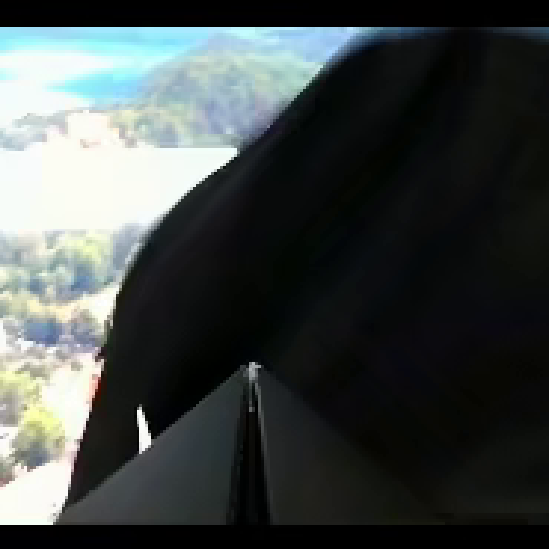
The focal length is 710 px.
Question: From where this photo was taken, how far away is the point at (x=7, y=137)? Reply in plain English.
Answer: The camera sees the point at (x=7, y=137) at a depth of 0.533 meters.

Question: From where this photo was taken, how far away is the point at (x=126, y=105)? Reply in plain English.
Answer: The camera sees the point at (x=126, y=105) at a depth of 0.585 meters.

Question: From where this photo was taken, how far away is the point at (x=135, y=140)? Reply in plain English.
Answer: The camera sees the point at (x=135, y=140) at a depth of 0.582 meters.

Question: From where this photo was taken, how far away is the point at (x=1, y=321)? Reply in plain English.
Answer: The camera sees the point at (x=1, y=321) at a depth of 0.501 meters.

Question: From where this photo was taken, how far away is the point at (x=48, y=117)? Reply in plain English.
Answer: The camera sees the point at (x=48, y=117) at a depth of 0.552 meters.

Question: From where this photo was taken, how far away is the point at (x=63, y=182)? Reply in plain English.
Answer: The camera sees the point at (x=63, y=182) at a depth of 0.546 meters.

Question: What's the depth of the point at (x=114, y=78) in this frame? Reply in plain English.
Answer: The point at (x=114, y=78) sits 0.586 meters from the camera.

